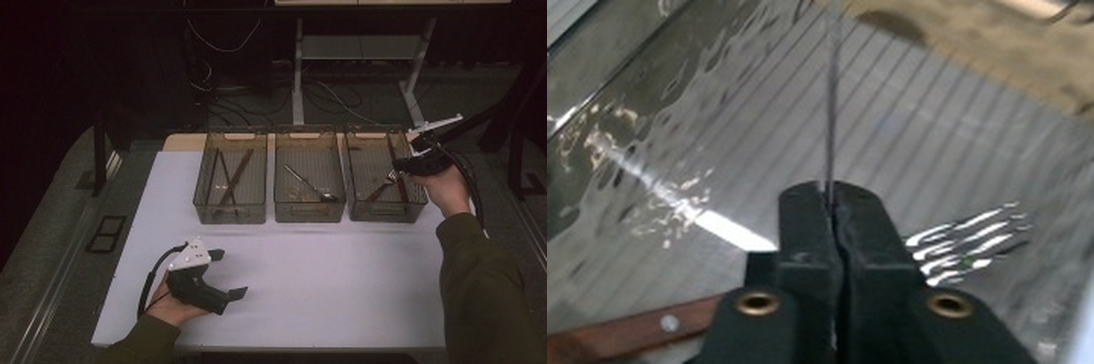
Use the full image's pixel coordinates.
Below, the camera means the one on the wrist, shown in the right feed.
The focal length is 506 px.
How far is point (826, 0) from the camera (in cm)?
27.6
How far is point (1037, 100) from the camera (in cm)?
24.6
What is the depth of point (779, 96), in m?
0.25
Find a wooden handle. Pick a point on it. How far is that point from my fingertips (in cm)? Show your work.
Where the fingertips would meet: pixel (813, 214), depth ≈ 11.2 cm
Wooden handle: pixel (608, 339), depth ≈ 18.3 cm
Forward = object depth − fingertip depth = 18.3 − 11.2 = 7.1 cm
Right of the fingertips ≈ -6.9 cm
Down from the fingertips ≈ 5.0 cm
Distance = √(forward² + right² + down²) = √(7.1² + (-6.9)² + 5.0²) = 11.1 cm
